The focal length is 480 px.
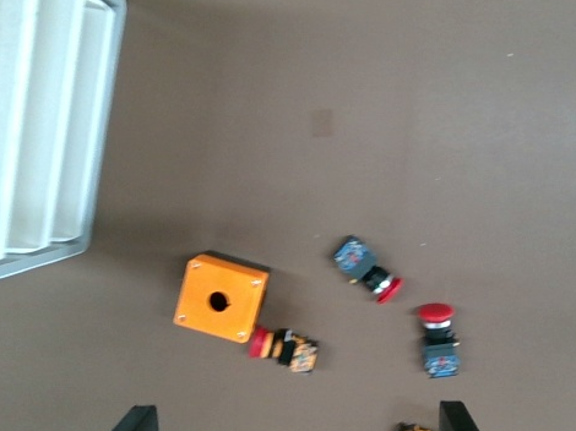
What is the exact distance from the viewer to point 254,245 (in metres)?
0.547

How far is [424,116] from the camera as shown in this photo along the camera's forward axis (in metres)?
0.511

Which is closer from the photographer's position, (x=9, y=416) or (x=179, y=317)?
(x=179, y=317)

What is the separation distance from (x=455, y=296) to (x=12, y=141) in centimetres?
45.6

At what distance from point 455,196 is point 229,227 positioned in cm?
25.6

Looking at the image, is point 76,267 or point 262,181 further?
point 76,267

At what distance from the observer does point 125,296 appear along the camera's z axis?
570 mm

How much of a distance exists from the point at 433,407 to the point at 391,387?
5.6cm

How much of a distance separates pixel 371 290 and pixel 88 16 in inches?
15.62

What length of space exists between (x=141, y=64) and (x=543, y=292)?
517mm

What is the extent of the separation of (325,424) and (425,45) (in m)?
0.449

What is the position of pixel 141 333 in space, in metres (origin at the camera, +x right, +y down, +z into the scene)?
(-0.172, 0.140, 0.573)

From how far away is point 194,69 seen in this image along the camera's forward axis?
534 mm

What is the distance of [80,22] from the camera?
1.511ft

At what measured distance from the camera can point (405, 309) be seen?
0.535 m

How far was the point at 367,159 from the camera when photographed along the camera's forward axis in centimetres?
52.3

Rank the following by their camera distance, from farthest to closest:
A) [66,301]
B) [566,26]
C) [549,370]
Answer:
1. [66,301]
2. [549,370]
3. [566,26]

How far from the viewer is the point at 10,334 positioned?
0.592 m

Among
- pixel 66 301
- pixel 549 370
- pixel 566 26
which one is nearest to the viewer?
pixel 566 26

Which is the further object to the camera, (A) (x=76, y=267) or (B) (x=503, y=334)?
(A) (x=76, y=267)

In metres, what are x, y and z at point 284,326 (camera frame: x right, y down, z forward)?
(-0.003, 0.130, 0.552)

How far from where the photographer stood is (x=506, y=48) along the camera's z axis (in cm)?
49.4

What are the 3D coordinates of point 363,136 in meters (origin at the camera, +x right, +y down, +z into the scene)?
(0.083, -0.087, 0.521)
